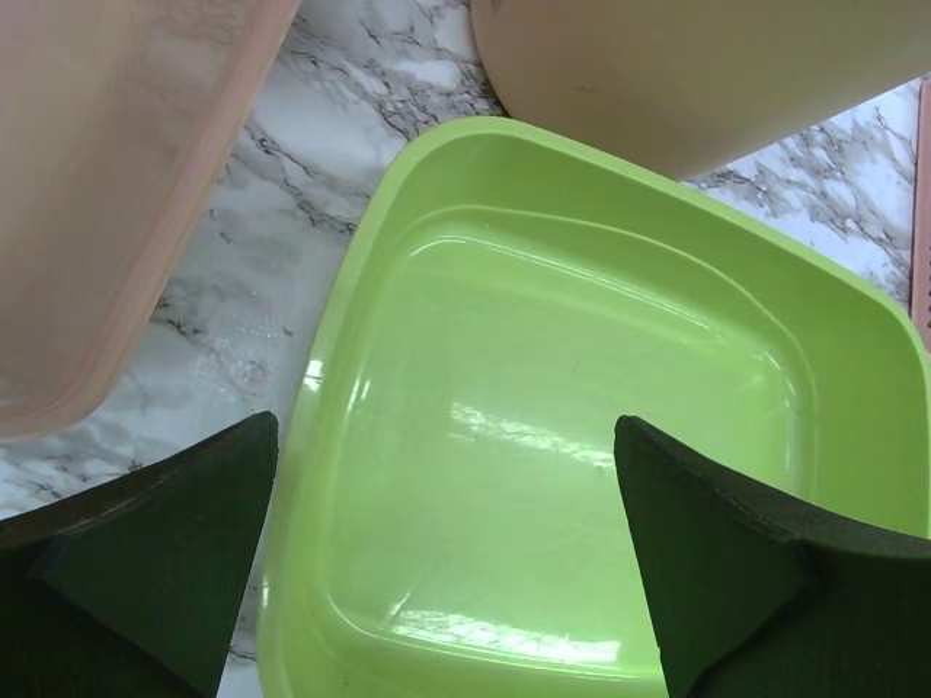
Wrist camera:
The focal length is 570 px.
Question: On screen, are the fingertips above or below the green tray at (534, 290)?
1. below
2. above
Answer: 1

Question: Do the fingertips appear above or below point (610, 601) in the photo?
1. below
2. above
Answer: 2

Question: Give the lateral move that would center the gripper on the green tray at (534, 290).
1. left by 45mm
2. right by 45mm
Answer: 2

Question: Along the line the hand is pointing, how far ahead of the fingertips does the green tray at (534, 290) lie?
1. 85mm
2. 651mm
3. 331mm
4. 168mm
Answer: 4

